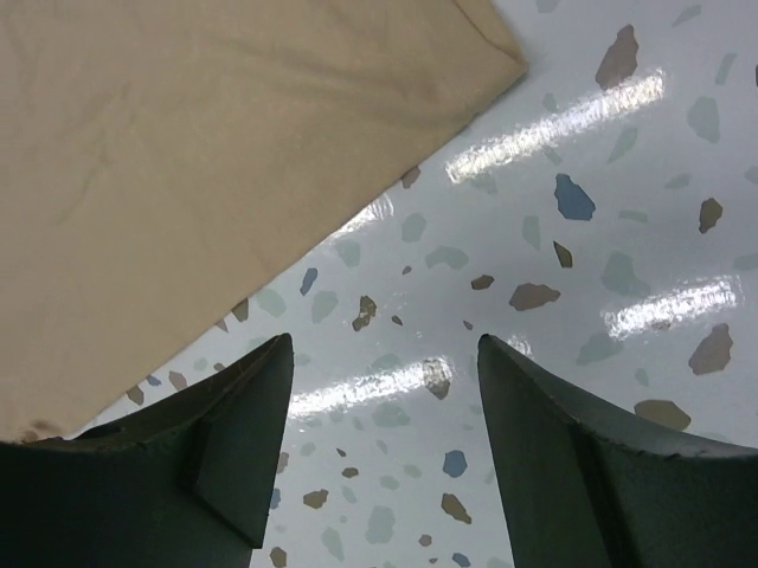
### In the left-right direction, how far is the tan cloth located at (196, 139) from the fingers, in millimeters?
99 mm to the left

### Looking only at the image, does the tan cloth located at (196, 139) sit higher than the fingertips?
yes

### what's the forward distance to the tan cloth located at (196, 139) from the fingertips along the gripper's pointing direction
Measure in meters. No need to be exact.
~0.13 m

